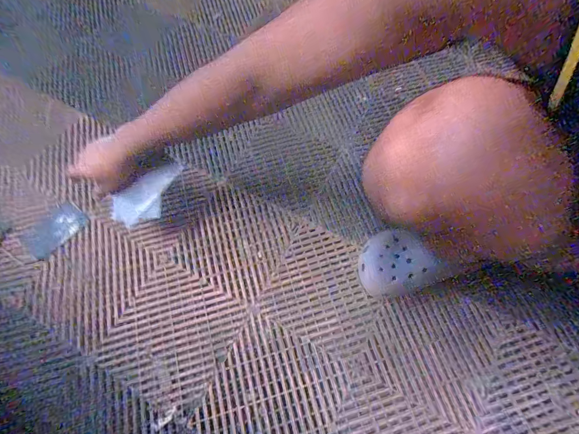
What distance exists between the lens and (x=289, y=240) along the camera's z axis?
0.62 m

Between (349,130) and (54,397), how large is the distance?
2.463 ft

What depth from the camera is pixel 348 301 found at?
560 mm

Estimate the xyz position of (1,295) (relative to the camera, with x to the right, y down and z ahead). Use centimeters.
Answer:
(-53.7, 14.7, 57.8)

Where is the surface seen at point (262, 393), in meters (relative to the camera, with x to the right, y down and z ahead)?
(-0.044, 0.286, 0.502)

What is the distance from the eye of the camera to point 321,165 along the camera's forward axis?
696 millimetres

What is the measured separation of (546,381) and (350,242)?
0.39 metres

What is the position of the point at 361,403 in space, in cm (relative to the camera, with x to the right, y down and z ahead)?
(11.4, 29.7, 49.1)

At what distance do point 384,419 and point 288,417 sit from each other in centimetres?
15.1

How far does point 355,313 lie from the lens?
1.807ft

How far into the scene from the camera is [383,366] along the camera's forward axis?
1.690 ft

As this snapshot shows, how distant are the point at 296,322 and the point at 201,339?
0.17 meters

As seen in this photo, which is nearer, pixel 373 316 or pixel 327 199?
pixel 373 316

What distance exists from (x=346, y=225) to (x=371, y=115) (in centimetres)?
28.0

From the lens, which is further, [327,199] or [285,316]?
[327,199]

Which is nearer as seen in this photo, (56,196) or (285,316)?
(285,316)

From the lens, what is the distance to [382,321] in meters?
0.54

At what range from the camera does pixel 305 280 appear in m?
0.58

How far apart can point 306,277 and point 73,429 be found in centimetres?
43.8

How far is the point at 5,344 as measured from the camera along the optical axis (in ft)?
1.77

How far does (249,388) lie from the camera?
0.51m
